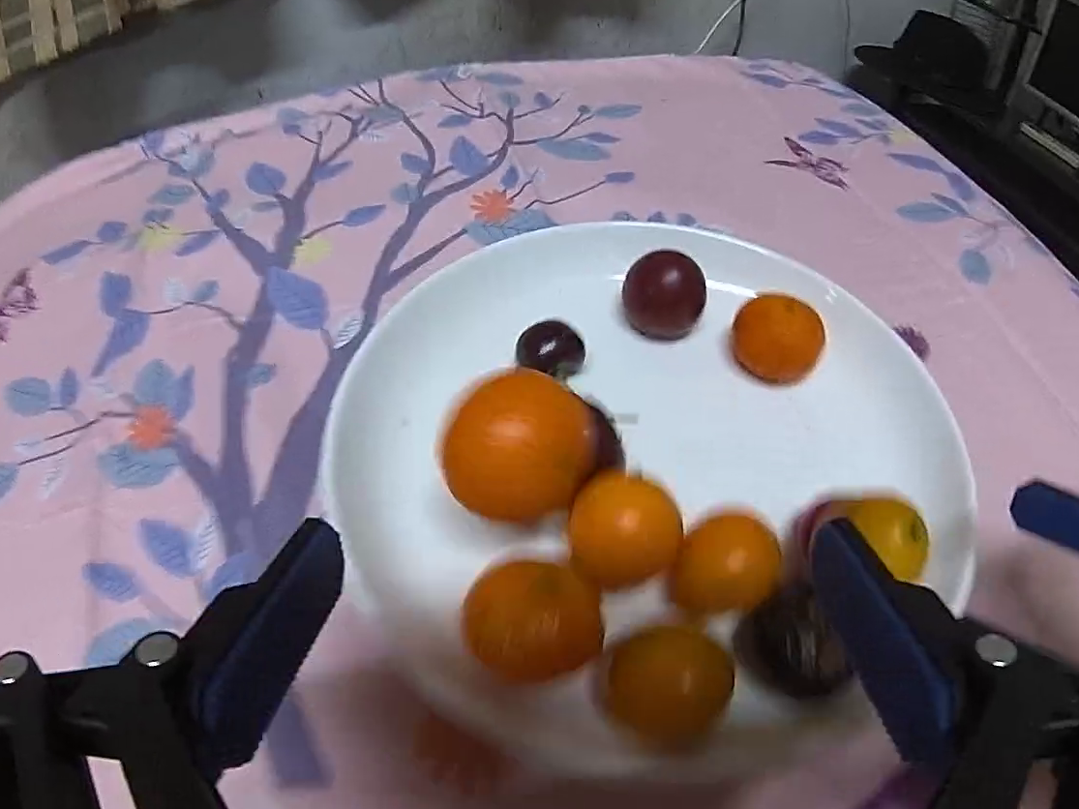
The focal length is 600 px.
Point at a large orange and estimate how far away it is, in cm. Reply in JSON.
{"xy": [519, 443], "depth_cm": 17.4}
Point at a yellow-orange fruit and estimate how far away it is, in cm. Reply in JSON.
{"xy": [889, 535], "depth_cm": 17.1}
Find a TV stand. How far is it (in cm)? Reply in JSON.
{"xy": [1006, 159], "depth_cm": 82.5}
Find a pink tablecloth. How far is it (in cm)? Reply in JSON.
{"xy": [101, 404], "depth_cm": 23.0}
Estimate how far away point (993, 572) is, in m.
0.20
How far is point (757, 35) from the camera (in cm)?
97.4
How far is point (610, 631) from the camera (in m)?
0.18
